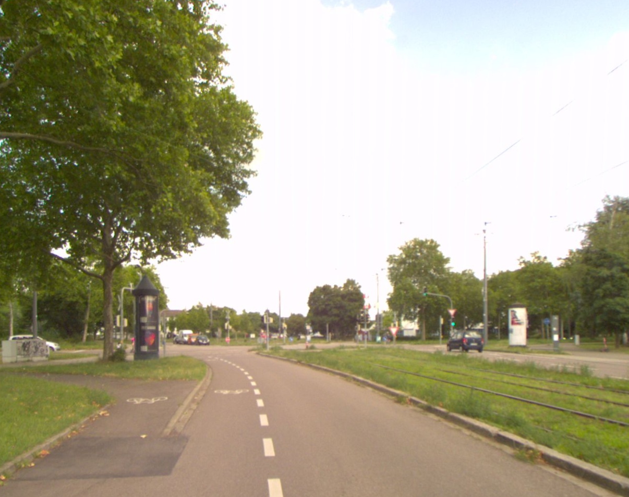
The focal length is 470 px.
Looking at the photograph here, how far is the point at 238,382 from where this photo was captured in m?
14.8

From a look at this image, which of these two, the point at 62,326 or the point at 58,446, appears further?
the point at 62,326

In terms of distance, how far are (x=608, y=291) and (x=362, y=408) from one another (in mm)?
34185

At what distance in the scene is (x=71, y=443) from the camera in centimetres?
654

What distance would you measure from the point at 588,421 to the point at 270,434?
5739mm

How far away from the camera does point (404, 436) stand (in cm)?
713

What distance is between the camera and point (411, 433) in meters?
7.36

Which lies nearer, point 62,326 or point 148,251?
point 148,251

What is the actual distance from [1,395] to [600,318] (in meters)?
39.9

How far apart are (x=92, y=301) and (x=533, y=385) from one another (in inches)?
2129

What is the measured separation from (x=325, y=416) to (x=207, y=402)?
332cm

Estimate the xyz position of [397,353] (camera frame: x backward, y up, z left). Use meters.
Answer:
(-32.42, -7.24, -5.45)

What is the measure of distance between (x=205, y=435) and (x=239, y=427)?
757 mm

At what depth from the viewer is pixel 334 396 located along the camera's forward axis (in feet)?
38.0

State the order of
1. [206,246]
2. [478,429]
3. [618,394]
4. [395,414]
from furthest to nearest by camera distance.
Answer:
[206,246] > [618,394] > [395,414] > [478,429]

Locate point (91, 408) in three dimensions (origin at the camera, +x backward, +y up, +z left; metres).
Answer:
(-8.59, -3.12, 4.44)

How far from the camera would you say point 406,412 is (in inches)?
355

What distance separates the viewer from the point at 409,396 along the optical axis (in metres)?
10.5

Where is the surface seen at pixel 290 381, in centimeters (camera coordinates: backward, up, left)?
(-1518, -438, 86)

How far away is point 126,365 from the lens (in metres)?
20.0

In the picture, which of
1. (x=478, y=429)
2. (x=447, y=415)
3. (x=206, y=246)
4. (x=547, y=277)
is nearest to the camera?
(x=478, y=429)

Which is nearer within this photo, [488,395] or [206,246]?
[488,395]

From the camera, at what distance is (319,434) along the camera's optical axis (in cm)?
733
